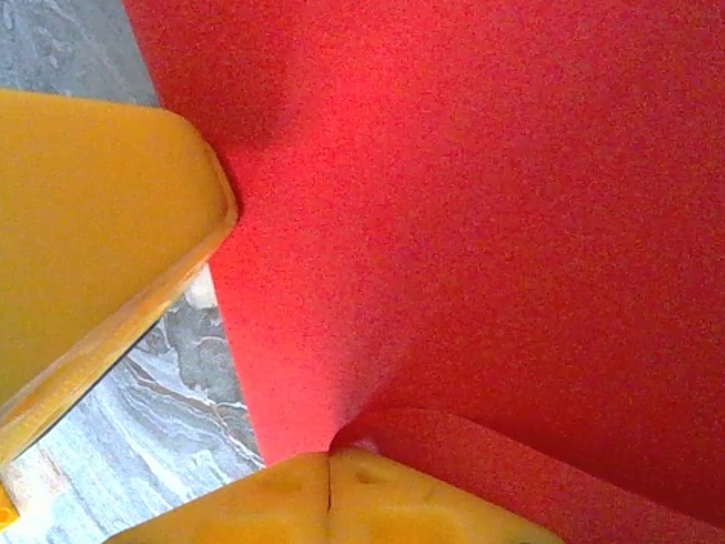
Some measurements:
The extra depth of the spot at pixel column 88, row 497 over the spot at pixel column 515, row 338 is 15.1 cm.
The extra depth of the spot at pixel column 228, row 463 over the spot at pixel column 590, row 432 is 6.2 cm.
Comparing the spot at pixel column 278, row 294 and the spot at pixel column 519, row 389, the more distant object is the spot at pixel column 278, row 294.
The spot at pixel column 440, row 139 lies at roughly 6.3 cm from the camera.
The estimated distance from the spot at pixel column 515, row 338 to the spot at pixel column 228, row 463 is 8.3 cm.
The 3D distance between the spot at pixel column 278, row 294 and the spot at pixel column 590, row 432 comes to 4.6 cm.
